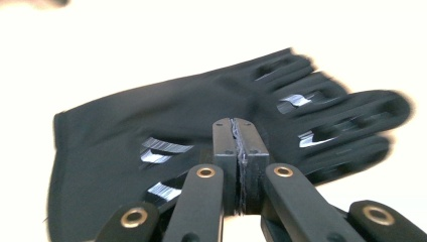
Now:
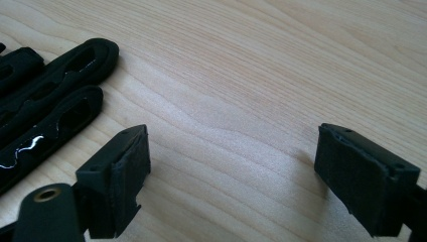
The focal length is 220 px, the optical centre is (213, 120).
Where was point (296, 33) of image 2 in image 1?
out of view
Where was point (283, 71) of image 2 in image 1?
out of view
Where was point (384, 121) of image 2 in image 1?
out of view
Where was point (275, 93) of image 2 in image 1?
out of view
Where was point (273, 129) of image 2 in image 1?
out of view
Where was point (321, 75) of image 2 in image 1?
out of view
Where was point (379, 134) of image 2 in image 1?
out of view
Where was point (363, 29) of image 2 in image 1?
out of view
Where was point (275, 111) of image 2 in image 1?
out of view
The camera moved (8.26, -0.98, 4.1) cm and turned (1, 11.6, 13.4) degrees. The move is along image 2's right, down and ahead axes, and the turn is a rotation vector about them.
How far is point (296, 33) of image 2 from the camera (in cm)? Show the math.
In image 1: out of view, so can't triangulate
Depth: about 14.8 cm
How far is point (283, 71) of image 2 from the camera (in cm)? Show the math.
In image 1: out of view, so can't triangulate
Depth: about 13.2 cm
